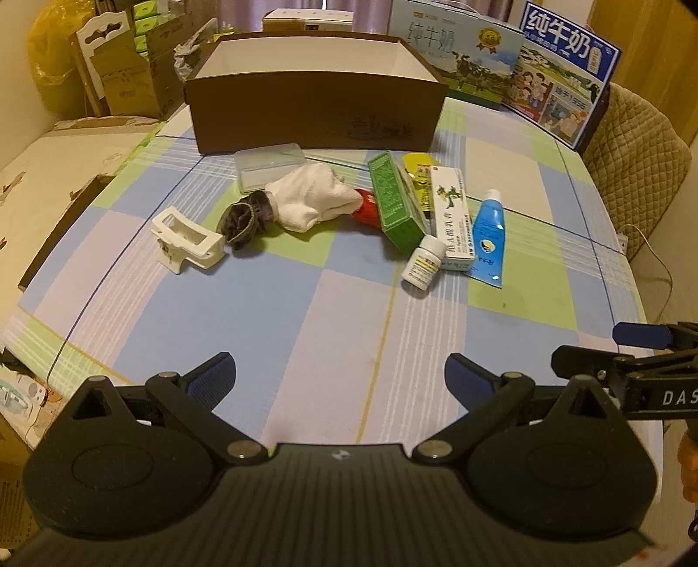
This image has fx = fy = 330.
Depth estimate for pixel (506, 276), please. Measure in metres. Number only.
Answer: 0.331
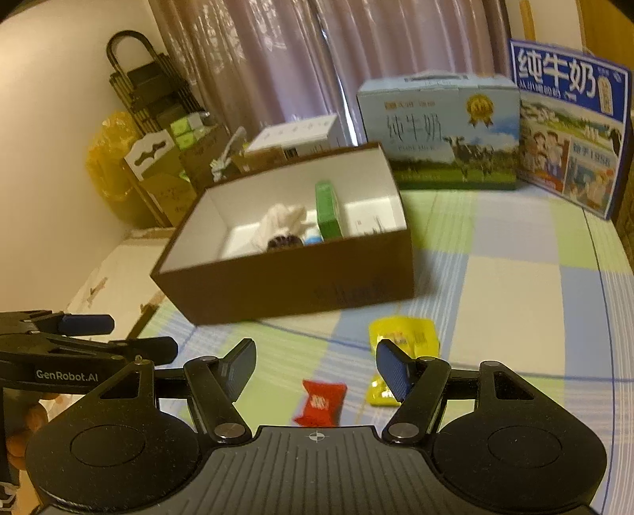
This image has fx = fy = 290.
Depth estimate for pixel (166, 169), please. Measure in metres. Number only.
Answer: 1.254
